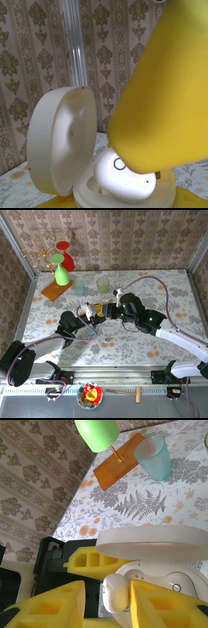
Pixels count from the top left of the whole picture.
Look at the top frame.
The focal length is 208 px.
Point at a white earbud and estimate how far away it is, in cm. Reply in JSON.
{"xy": [126, 179], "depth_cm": 6.3}
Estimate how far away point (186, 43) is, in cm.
3.5
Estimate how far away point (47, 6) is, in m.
0.68
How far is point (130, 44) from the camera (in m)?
0.72
